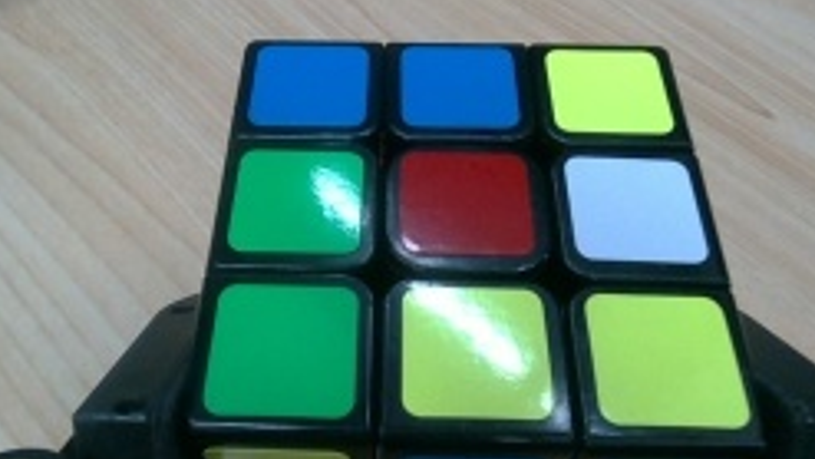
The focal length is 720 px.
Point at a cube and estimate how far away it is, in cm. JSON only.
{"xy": [466, 246], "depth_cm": 7.6}
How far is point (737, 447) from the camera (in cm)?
6.7
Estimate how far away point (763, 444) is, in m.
0.07
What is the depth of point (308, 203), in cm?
7.9
